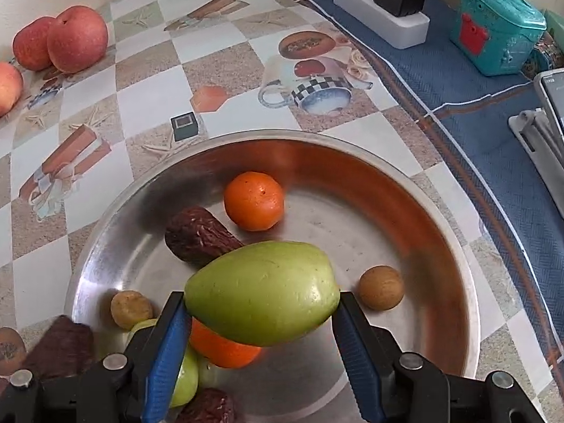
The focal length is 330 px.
To bring the camera into contact with one of the green fruit at pixel x=263, y=300 or the orange at pixel x=224, y=350, which needs less travel?
a: the green fruit
b: the orange
Answer:
a
Does the orange at pixel x=224, y=350 fail to be nearer the lens than the green fruit at pixel x=263, y=300?
a: yes
b: no
Answer:
a
